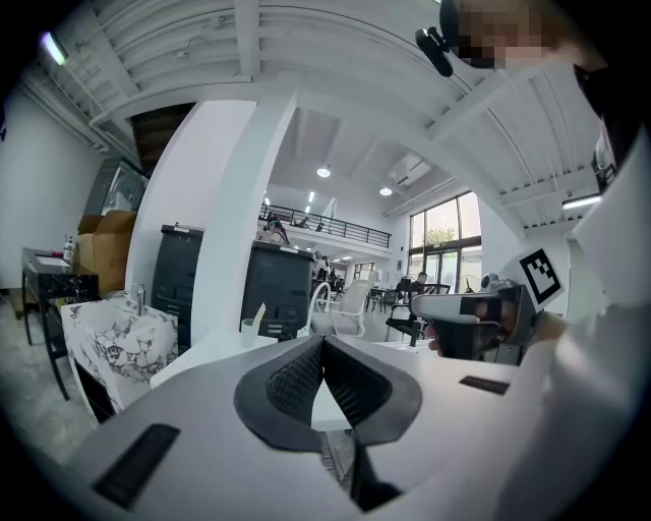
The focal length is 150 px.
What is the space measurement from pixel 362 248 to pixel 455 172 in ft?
17.503

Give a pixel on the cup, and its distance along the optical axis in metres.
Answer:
[248,329], 0.582 metres

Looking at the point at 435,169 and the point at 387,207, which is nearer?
the point at 435,169

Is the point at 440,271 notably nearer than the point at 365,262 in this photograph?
Yes

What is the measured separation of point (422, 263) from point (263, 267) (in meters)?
6.427

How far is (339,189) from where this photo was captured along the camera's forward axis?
248.23 inches

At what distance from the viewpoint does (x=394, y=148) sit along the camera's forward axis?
419.1 cm

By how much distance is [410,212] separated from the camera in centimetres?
639.6

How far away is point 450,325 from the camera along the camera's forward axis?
130mm

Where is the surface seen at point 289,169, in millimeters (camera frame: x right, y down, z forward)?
(-1403, -3701, 5621)

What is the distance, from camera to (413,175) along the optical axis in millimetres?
4911

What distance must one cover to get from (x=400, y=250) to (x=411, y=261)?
0.688 metres

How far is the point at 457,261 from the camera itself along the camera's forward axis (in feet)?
13.682

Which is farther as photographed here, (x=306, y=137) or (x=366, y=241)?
(x=366, y=241)

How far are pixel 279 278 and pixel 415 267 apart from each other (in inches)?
255.42

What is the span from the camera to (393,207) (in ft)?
21.990

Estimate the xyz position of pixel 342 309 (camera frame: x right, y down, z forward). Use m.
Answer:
(0.202, 0.549, 1.643)

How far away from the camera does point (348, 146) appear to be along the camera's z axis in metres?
4.549
